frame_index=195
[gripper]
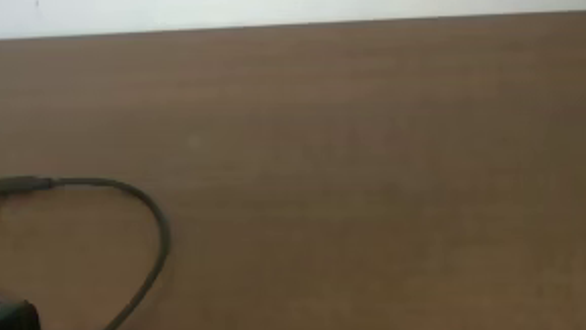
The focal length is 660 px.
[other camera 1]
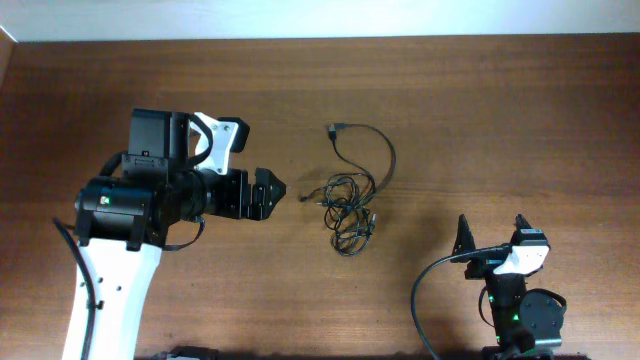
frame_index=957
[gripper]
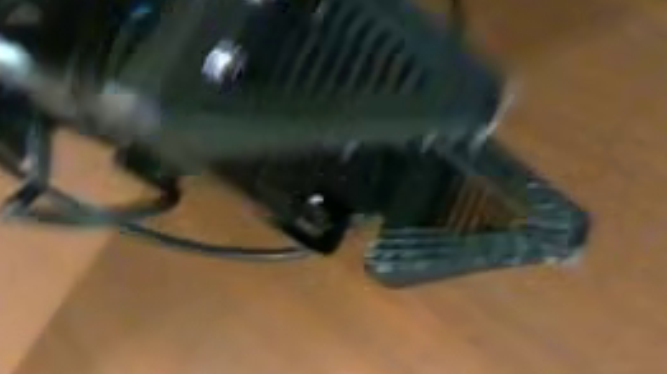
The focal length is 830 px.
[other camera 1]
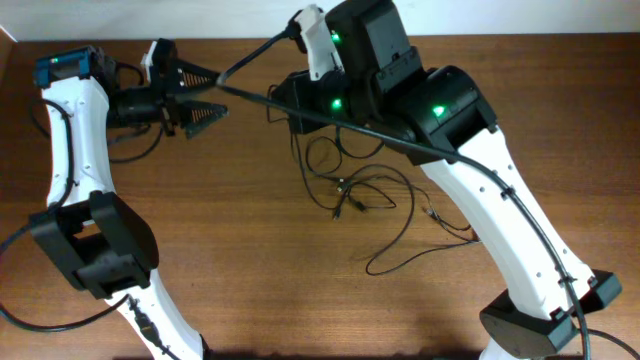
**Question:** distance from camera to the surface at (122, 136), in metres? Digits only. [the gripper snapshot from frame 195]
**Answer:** 0.488

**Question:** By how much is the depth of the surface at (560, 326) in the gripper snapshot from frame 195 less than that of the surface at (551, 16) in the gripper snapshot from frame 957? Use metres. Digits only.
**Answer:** 0.345

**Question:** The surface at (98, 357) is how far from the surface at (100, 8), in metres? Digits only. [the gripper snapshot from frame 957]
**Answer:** 0.587

